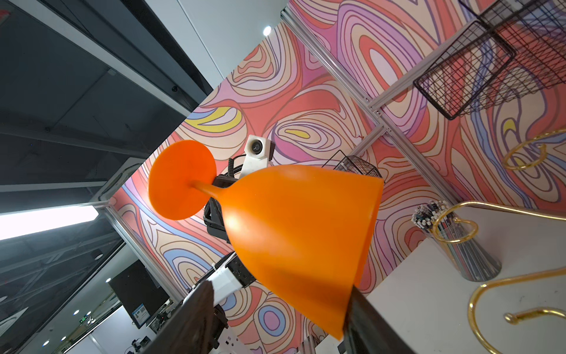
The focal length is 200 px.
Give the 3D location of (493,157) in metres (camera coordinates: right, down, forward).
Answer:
(0.592, -0.049, 0.525)

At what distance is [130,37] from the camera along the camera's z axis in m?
2.05

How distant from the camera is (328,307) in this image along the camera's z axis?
86 mm

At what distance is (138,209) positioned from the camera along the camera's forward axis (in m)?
0.81

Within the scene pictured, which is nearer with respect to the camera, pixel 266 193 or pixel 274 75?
pixel 266 193

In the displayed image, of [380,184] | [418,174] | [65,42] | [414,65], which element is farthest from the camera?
[65,42]

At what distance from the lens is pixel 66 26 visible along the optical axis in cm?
117.5

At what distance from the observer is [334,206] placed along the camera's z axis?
0.09 meters

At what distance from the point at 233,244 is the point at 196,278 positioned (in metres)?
0.80

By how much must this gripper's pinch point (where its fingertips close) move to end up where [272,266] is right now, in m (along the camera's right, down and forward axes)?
(0.002, -0.008, 0.007)

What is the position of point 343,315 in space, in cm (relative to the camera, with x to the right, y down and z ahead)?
(3.0, 5.4, 8.2)

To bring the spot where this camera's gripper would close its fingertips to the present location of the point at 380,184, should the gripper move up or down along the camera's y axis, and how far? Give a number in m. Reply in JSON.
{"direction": "up", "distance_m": 0.047}

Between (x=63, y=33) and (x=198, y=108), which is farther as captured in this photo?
(x=63, y=33)

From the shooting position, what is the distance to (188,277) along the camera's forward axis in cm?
80.1

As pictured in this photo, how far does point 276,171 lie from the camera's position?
122mm

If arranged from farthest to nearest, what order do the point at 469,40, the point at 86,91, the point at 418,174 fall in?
the point at 86,91, the point at 418,174, the point at 469,40

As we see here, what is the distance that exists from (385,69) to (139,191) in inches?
38.86

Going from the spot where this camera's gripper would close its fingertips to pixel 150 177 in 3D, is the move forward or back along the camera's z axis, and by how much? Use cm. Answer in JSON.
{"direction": "forward", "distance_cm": 7.5}

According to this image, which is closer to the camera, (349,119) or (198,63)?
(349,119)

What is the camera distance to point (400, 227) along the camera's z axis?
0.77m

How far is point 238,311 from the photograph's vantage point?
0.79 meters

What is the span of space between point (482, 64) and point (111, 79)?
3.25 m

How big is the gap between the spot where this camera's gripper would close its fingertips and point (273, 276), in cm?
0.8

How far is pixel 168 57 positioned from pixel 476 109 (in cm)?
298.9

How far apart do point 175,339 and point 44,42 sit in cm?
288.4

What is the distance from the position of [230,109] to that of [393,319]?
85.3 centimetres

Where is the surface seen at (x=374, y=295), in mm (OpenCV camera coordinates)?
(358, 385, 683)
